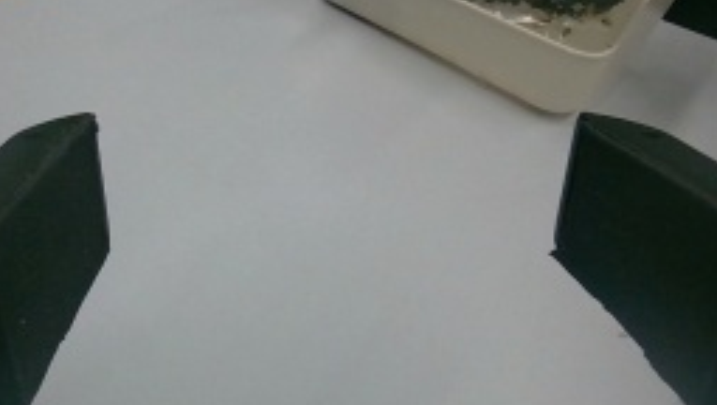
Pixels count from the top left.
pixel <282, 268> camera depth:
27.5 centimeters.
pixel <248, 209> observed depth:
29.6 centimeters.
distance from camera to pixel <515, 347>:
27.1 centimeters.
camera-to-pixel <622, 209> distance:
9.3 centimeters.
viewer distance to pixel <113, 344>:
23.1 centimeters.
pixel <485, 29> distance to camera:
39.1 centimeters.
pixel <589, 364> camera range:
27.3 centimeters.
